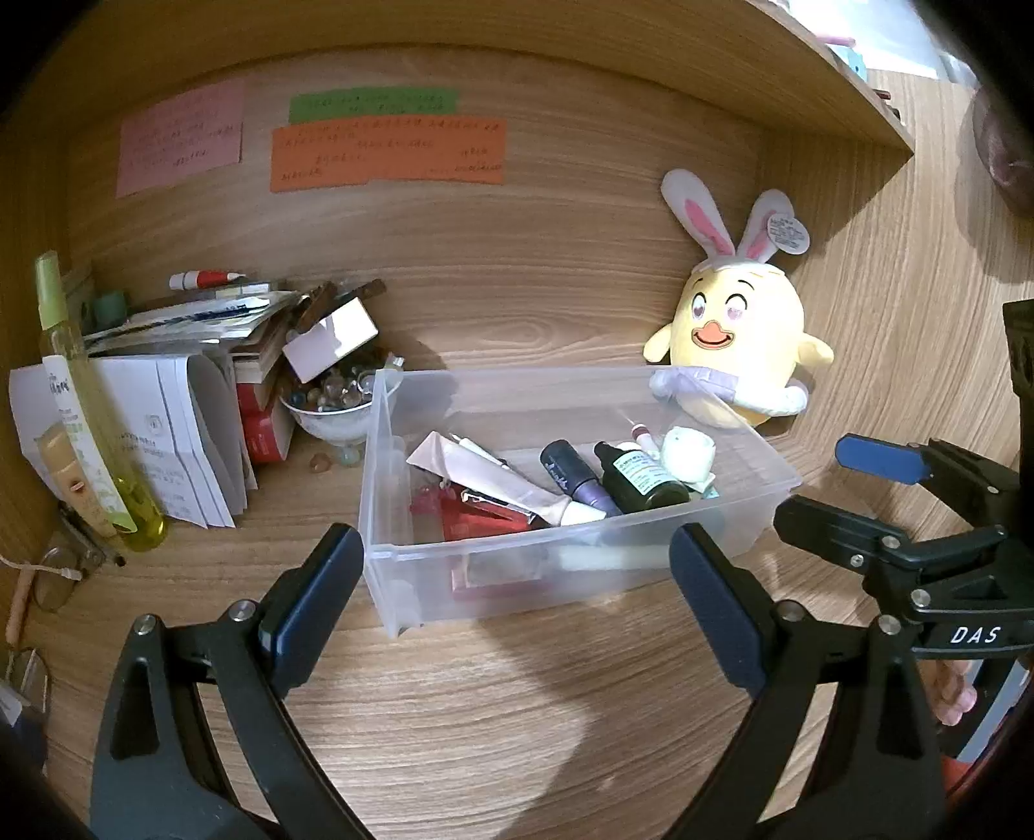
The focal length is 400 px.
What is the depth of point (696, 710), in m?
0.151
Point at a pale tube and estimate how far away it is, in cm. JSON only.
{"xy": [439, 456], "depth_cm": 27.8}
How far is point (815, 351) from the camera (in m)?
0.279
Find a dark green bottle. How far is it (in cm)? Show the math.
Location: (637, 483)
Opposite edges: (616, 502), (653, 460)
Apparent span = √((653 - 616)² + (502 - 460)²) = 56 px
Actual span ≈ 3.7 cm
Depth = focal length · actual span / apparent span = 400 · 3.7 / 56 = 26.4 cm
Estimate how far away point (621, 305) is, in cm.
41.7
